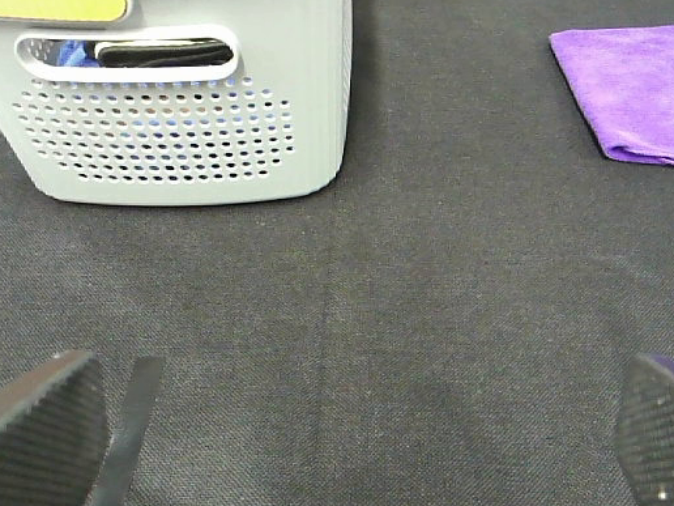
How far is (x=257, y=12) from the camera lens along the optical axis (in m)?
0.338

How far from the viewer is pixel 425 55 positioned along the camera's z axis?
22.00 inches

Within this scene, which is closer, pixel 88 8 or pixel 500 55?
pixel 88 8

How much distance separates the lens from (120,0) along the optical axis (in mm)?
327

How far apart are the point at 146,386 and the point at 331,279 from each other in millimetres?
128

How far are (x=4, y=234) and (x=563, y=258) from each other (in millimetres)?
388

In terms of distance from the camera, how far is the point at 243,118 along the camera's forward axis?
0.399 metres

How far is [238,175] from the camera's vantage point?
1.451ft

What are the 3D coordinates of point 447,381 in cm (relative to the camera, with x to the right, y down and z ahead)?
(6.4, 7.4, 37.3)

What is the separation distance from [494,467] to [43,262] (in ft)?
1.055

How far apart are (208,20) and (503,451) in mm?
277

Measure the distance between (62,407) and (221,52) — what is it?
33.9 centimetres

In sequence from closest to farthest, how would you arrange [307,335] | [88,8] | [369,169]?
1. [88,8]
2. [307,335]
3. [369,169]

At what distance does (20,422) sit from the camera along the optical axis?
0.302 feet

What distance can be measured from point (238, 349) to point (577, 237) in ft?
0.767

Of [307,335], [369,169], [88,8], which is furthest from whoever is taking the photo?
[369,169]

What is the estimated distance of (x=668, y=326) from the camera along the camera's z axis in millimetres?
383

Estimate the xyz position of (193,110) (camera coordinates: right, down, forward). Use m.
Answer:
(-0.086, -0.086, 0.392)

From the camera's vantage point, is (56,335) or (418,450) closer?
(418,450)

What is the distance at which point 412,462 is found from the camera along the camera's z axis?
1.141ft

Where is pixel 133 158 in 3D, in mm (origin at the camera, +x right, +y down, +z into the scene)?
(-133, -62, 430)

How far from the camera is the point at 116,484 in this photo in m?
0.352

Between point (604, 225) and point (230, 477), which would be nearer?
point (230, 477)
